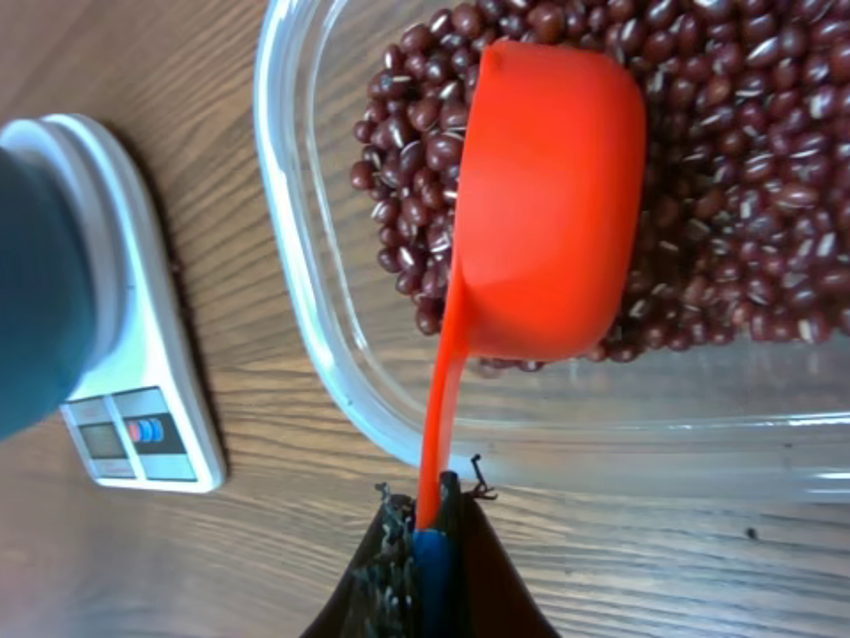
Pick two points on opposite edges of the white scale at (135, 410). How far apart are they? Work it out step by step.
Physical size ≈ 21.3 cm
Opposite edges: (54, 115), (157, 490)
Size in the image = √((157 − 54)² + (490 − 115)²) = 389 px
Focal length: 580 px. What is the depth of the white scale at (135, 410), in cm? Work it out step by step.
Depth = focal length × physical size ÷ size in the image = 580 × 21.3 ÷ 389 = 31.8 cm
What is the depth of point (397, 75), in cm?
13.3
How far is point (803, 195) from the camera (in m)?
0.11
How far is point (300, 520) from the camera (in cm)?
27.8
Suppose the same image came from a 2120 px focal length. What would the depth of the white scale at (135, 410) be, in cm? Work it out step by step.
Depth = focal length × physical size ÷ size in the image = 2120 × 21.3 ÷ 389 = 116.1 cm
